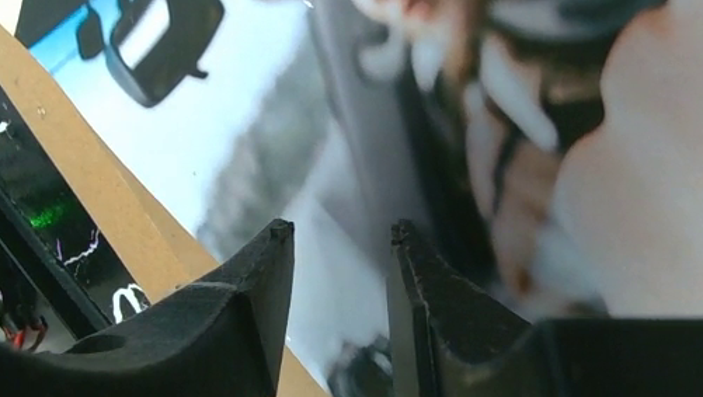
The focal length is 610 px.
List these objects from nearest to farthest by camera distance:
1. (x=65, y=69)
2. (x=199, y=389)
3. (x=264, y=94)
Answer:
(x=199, y=389) → (x=264, y=94) → (x=65, y=69)

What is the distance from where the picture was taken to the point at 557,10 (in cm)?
11.3

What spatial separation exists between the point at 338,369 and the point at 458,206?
0.070 meters

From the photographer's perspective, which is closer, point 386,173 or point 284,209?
point 386,173

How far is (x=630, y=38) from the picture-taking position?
107 millimetres

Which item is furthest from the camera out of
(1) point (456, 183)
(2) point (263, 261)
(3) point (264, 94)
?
(3) point (264, 94)

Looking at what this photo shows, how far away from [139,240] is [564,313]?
0.152m

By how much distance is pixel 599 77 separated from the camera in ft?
0.370

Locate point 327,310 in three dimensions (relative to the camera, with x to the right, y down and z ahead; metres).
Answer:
(-0.007, 0.032, 0.177)

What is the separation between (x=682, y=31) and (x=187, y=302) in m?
0.094

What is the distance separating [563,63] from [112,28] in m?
0.144

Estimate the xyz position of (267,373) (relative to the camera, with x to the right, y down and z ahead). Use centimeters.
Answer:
(-1.7, 3.5, 12.4)

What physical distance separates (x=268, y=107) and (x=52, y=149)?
11.8 centimetres

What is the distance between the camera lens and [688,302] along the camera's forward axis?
11.7 centimetres

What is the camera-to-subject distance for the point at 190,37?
174 mm

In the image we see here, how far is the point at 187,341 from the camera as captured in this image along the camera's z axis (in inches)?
2.96

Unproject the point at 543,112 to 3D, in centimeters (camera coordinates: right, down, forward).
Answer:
(3.9, -1.7, 12.1)

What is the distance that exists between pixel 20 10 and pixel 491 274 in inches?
7.66

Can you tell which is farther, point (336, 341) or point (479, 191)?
point (336, 341)

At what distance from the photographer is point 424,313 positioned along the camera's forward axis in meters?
0.089

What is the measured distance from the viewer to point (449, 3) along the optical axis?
125 mm

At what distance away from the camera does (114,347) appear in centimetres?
7.2

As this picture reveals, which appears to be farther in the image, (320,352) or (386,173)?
(320,352)
